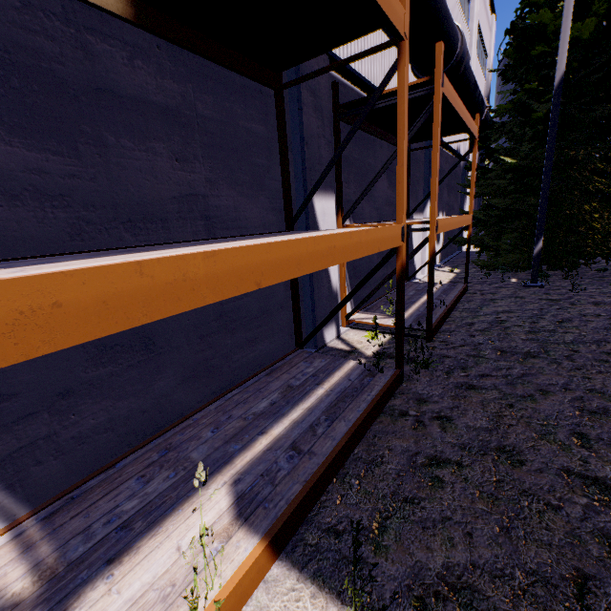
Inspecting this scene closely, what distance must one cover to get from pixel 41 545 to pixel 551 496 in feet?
13.2

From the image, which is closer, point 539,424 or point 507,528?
point 507,528

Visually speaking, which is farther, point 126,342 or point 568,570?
point 126,342

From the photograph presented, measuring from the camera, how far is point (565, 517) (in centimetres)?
238

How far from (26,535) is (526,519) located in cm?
386

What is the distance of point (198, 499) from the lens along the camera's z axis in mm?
2523

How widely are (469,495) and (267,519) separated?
1.72 meters

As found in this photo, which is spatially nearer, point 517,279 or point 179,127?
point 179,127

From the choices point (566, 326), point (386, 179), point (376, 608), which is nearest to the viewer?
point (376, 608)

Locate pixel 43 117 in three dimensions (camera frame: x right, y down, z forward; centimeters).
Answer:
(-206, -148, 241)

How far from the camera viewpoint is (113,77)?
2.77 metres

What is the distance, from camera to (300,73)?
4.59 m

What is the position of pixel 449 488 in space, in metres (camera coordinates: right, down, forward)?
(1.28, 1.62, 2.71)

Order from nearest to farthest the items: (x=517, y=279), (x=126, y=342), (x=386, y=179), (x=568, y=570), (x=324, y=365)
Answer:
(x=568, y=570) < (x=126, y=342) < (x=324, y=365) < (x=386, y=179) < (x=517, y=279)

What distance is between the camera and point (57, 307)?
3.36 ft

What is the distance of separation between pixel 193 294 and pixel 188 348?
2471mm

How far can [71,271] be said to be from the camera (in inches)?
41.2

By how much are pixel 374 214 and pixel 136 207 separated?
608 centimetres

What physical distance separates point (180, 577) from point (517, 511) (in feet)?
8.41

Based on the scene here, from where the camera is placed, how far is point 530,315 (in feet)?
22.5

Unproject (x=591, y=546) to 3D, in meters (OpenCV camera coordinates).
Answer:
(2.03, 1.71, 2.17)

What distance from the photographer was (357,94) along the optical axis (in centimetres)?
653

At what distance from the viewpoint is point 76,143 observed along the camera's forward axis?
260 cm
